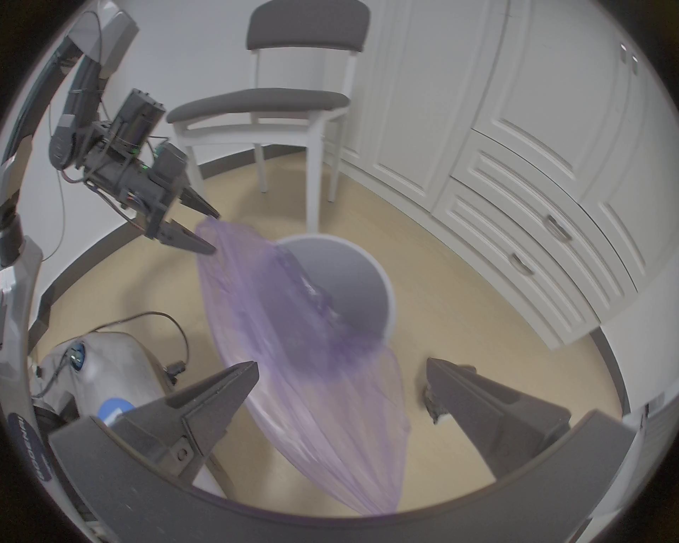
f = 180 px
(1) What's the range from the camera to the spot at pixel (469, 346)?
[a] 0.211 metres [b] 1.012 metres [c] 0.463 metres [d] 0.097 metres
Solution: c
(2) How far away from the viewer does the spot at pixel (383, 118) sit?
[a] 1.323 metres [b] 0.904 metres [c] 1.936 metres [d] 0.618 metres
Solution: d
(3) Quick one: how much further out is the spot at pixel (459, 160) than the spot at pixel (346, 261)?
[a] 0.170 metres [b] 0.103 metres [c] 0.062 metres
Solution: a
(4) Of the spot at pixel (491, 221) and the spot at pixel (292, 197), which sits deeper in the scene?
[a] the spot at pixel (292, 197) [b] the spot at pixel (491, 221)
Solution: a
